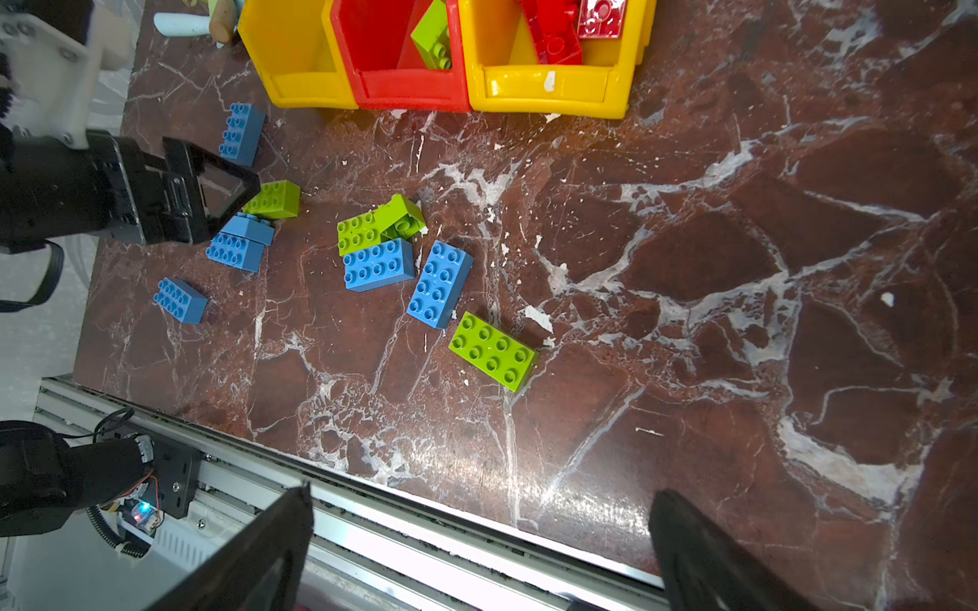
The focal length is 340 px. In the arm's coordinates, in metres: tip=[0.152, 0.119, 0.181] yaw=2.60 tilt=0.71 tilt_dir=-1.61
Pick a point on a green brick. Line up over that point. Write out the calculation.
Green brick: pixel (480, 342)
Going straight down, the gripper lands at: (563, 412)
Error right in the picture ≈ -0.059 m
Error up in the picture ≈ 0.049 m
Picture right, in the arm's axes = (cos(yaw), sin(yaw)) = (cos(2.60), sin(2.60)) = (-0.857, 0.516)
Picture up, in the arm's axes = (-sin(yaw), cos(yaw)) = (-0.516, -0.857)
Move = error right * picture right + error up * picture up = -0.059 * (-0.857, 0.516) + 0.049 * (-0.516, -0.857) = (0.025, -0.072) m
Goal = tip + move = (0.152, 0.119) + (0.025, -0.072) = (0.177, 0.047) m
Distance to move = sqrt(0.025^2 + (-0.072)^2) = 0.076 m
Lined up before the move (within 0.02 m)? 0.076 >= 0.02, so no
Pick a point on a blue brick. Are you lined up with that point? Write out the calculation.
Blue brick: pixel (450, 261)
Going straight down, the gripper lands at: (563, 412)
Error right in the picture ≈ -0.084 m
Error up in the picture ≈ 0.111 m
Picture right, in the arm's axes = (cos(yaw), sin(yaw)) = (cos(2.60), sin(2.60)) = (-0.857, 0.516)
Picture up, in the arm's axes = (-sin(yaw), cos(yaw)) = (-0.516, -0.857)
Move = error right * picture right + error up * picture up = -0.084 * (-0.857, 0.516) + 0.111 * (-0.516, -0.857) = (0.015, -0.138) m
Goal = tip + move = (0.152, 0.119) + (0.015, -0.138) = (0.167, -0.019) m
Distance to move = sqrt(0.015^2 + (-0.138)^2) = 0.139 m
Lined up (within 0.02 m)? 0.139 >= 0.02, so no
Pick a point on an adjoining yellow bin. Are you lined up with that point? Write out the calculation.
Adjoining yellow bin: pixel (511, 85)
Going straight down, the gripper lands at: (563, 412)
Error right in the picture ≈ -0.025 m
Error up in the picture ≈ 0.228 m
Picture right, in the arm's axes = (cos(yaw), sin(yaw)) = (cos(2.60), sin(2.60)) = (-0.857, 0.516)
Picture up, in the arm's axes = (-sin(yaw), cos(yaw)) = (-0.516, -0.857)
Move = error right * picture right + error up * picture up = -0.025 * (-0.857, 0.516) + 0.228 * (-0.516, -0.857) = (-0.096, -0.208) m
Goal = tip + move = (0.152, 0.119) + (-0.096, -0.208) = (0.056, -0.089) m
Distance to move = sqrt((-0.096)^2 + (-0.208)^2) = 0.229 m
Lined up (within 0.02 m)? 0.229 >= 0.02, so no
